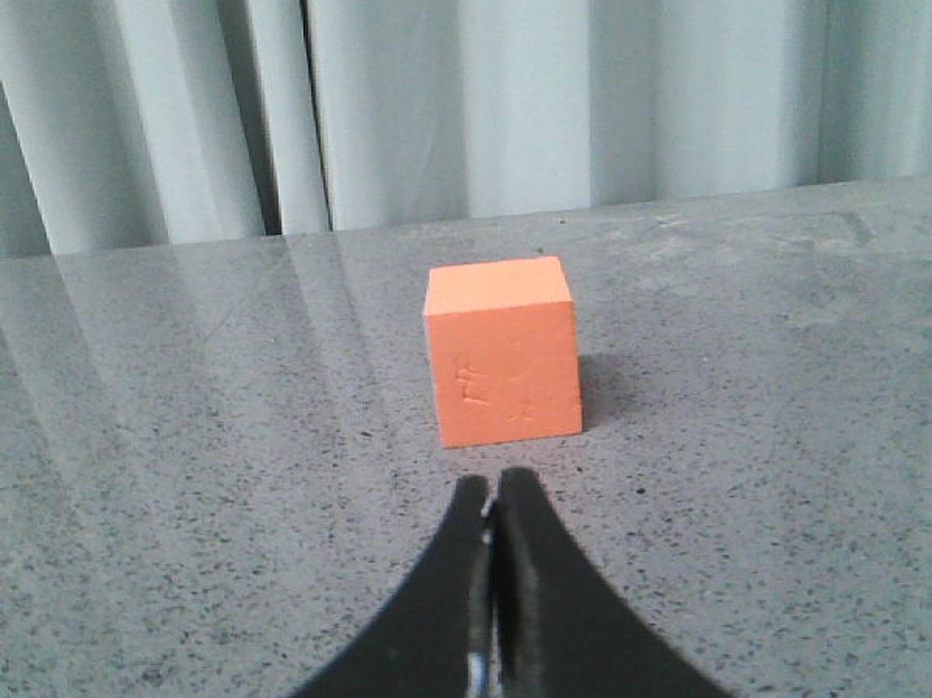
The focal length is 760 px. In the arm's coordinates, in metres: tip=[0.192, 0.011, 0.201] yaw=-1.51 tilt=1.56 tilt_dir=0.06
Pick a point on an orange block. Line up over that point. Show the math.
Orange block: pixel (500, 316)
Spot straight below the gripper: below the picture
Offset right in the picture ≈ -0.006 m
Offset up in the picture ≈ 0.184 m
Picture right, in the arm's axes = (cos(yaw), sin(yaw)) = (cos(-1.51), sin(-1.51)) = (0.061, -0.998)
Picture up, in the arm's axes = (-sin(yaw), cos(yaw)) = (0.998, 0.061)
Move = offset right * picture right + offset up * picture up = -0.006 * (0.061, -0.998) + 0.184 * (0.998, 0.061) = (0.183, 0.017) m
Target = tip + move = (0.192, 0.011) + (0.183, 0.017) = (0.375, 0.028) m
Distance to move = sqrt(0.183^2 + 0.017^2) = 0.184 m
Lined up already (within 0.02 m)? 0.184 >= 0.02, so no
